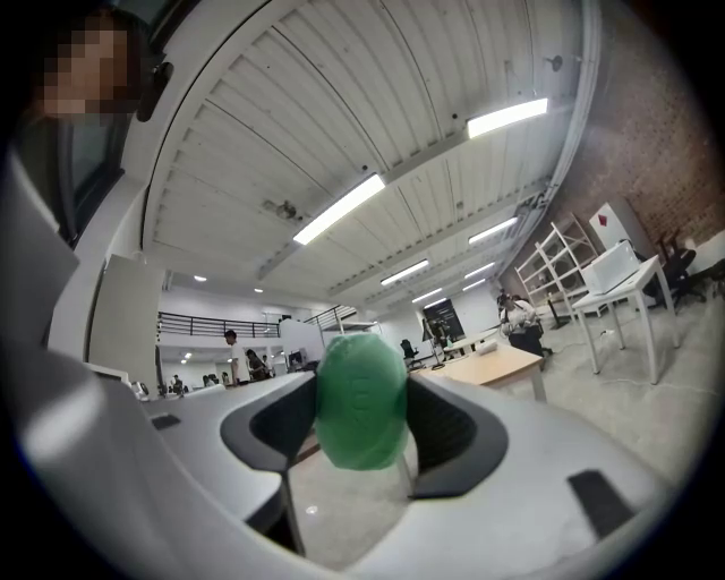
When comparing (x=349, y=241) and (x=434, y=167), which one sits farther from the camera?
(x=349, y=241)

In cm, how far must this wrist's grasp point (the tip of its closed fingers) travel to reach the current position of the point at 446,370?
158.6

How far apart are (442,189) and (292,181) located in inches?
85.96

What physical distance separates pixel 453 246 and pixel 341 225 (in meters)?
3.304

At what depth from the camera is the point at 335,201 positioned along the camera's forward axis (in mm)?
1690

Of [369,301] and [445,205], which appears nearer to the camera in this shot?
[445,205]

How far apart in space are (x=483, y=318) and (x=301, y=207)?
6920 millimetres

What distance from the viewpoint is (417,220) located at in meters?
2.927

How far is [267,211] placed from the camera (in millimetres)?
1929

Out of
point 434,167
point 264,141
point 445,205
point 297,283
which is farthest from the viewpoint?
point 297,283

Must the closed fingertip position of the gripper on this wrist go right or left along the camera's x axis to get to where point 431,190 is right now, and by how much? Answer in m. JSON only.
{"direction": "right", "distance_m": 1.075}

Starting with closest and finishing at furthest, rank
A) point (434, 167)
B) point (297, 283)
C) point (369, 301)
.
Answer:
point (434, 167), point (297, 283), point (369, 301)

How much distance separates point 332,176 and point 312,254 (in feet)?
5.164

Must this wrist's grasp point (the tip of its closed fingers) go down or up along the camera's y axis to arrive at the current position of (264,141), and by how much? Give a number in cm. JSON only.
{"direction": "up", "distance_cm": 144.6}

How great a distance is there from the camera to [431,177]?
208.3 centimetres

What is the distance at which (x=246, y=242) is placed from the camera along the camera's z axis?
89.43 inches

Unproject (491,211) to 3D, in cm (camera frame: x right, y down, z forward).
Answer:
(270.3, -162.4, 289.9)

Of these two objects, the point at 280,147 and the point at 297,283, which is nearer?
the point at 280,147

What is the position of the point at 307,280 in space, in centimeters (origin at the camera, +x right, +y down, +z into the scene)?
(-128.0, -20.0, 392.9)

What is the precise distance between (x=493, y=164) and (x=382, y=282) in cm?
332.9

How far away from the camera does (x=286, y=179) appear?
163.0 centimetres

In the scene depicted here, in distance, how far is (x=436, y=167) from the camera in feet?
6.321

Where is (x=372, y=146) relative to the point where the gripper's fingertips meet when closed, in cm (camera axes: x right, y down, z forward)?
(11.9, -159.7, 143.5)

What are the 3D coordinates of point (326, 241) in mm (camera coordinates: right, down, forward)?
(-606, -815, 2874)

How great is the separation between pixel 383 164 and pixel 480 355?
2294 mm

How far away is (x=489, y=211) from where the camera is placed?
9.560 ft

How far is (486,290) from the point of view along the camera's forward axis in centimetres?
580.9
